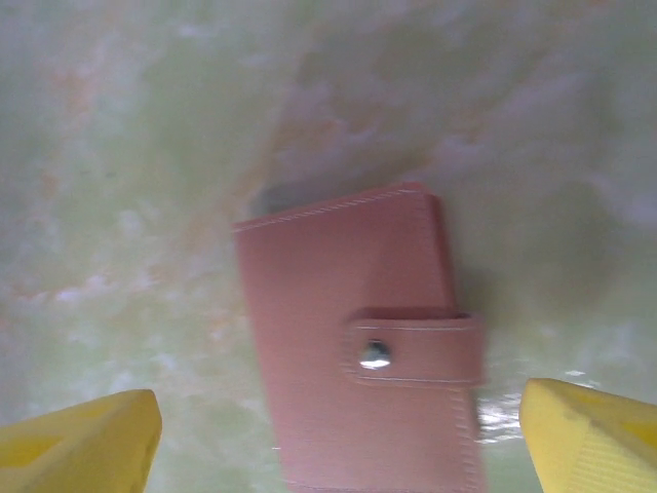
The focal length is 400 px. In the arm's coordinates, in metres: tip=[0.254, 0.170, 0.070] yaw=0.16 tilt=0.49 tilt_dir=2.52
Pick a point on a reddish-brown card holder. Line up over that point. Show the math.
Reddish-brown card holder: pixel (360, 359)
Spot straight below the gripper: (380, 349)
Gap right in the image ≈ -0.007 m
Gap up in the image ≈ -0.004 m
Image right, in the arm's axes = (cos(yaw), sin(yaw)) = (cos(0.16), sin(0.16)) = (0.987, 0.159)
Image up, in the arm's axes = (-sin(yaw), cos(yaw)) = (-0.159, 0.987)
Move = gap right · image right + gap up · image up = -0.007 · (0.987, 0.159) + (-0.004) · (-0.159, 0.987) = (-0.006, -0.005) m
Target = tip + move = (0.254, 0.170) + (-0.006, -0.005) = (0.248, 0.165) m
Distance to move = √((-0.006)² + (-0.005)²) = 0.008 m
Lined up before the move (within 0.02 m)? 0.008 < 0.02, so yes
